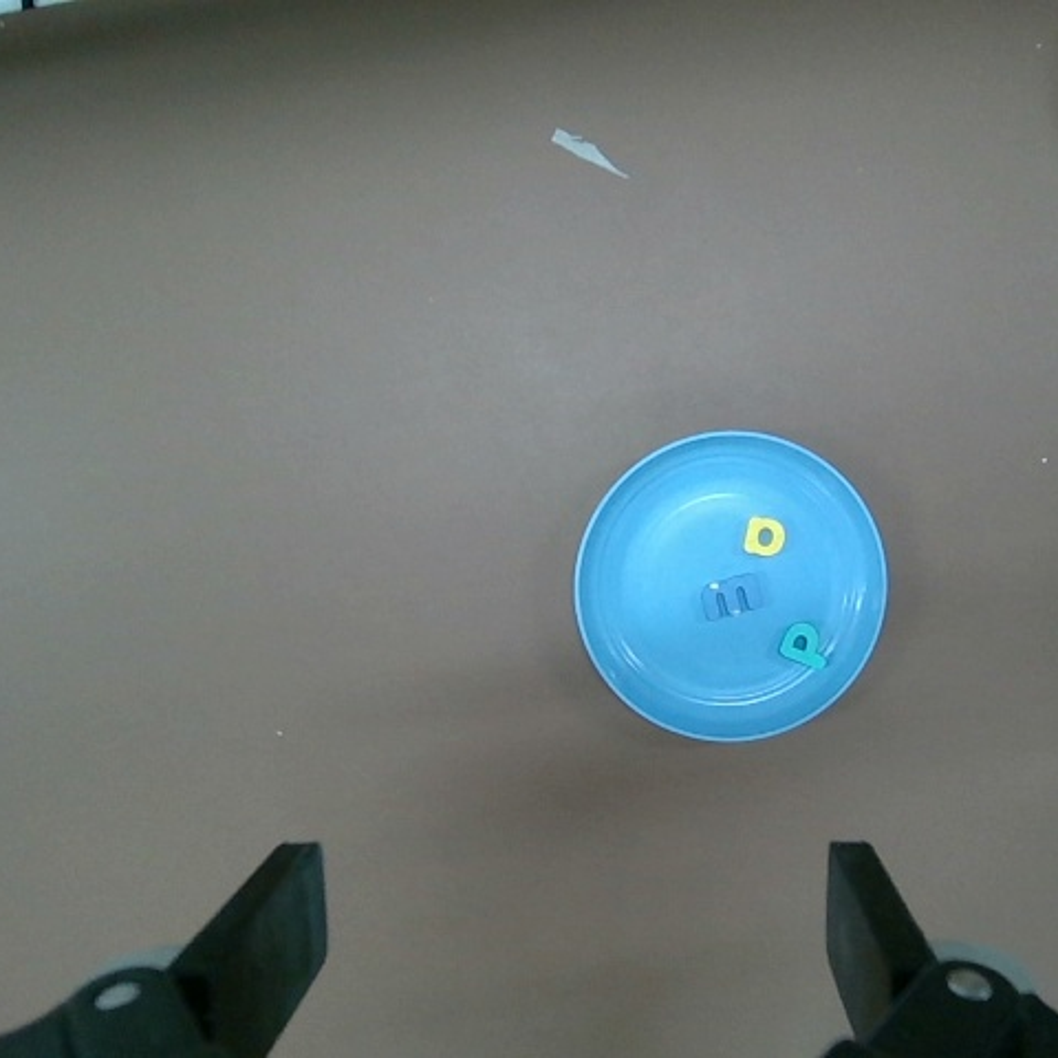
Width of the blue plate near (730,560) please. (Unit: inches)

7.7

